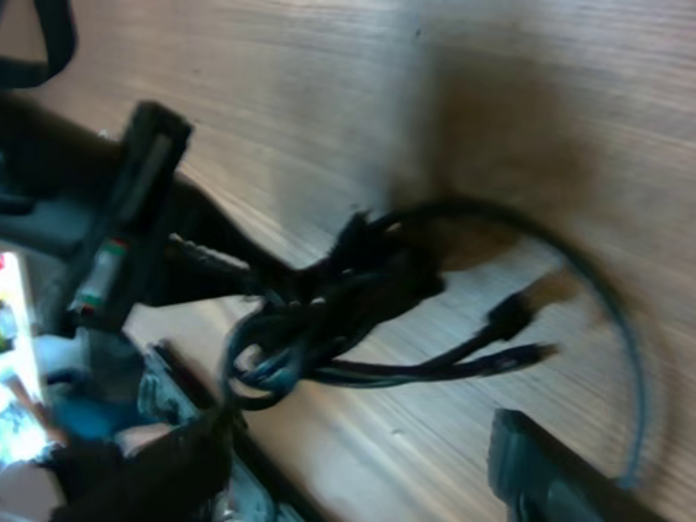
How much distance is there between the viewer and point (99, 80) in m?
0.53

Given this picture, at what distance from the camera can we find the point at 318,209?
0.991 ft

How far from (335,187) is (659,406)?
0.20 metres

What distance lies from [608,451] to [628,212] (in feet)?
0.34

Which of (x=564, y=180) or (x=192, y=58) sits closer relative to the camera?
(x=564, y=180)

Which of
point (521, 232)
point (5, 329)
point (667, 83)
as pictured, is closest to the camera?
point (667, 83)

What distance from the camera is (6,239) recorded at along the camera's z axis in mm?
182

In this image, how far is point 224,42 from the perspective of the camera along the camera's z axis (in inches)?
13.37

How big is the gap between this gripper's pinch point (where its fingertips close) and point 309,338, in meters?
0.10

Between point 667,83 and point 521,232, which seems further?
point 521,232

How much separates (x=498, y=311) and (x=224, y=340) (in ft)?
0.95

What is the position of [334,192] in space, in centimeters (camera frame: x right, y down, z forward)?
(-0.8, -4.2, 28.7)

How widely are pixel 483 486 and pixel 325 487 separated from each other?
0.16 meters

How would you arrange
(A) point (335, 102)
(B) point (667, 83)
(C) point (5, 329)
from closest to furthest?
(B) point (667, 83), (A) point (335, 102), (C) point (5, 329)

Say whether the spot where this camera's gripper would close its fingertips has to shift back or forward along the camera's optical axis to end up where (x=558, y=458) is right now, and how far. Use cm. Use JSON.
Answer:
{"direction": "back", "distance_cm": 2.4}

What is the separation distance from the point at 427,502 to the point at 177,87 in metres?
0.37

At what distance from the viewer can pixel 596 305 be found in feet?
0.62

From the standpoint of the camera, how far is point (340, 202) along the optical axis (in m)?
0.29

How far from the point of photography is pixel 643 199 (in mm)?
168

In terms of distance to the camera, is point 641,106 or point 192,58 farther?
point 192,58

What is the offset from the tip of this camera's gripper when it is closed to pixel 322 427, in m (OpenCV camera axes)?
(-0.022, 0.089, 0.255)

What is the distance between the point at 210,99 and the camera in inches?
14.43

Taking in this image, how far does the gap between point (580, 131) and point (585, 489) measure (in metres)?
0.15

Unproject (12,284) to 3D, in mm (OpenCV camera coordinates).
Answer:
(-1316, 94, 1890)

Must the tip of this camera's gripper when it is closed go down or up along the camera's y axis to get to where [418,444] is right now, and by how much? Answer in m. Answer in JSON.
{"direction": "down", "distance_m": 0.075}

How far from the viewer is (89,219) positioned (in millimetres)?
182

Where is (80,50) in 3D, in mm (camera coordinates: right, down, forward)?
(-305, -241, 546)
